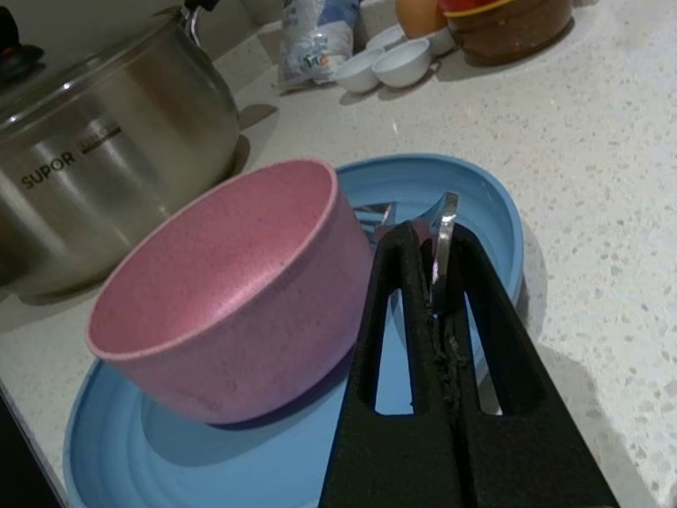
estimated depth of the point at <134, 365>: 195 mm
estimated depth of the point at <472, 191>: 241 mm
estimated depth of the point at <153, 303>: 268 mm
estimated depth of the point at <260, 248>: 293 mm
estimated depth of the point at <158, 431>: 244 mm
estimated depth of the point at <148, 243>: 273 mm
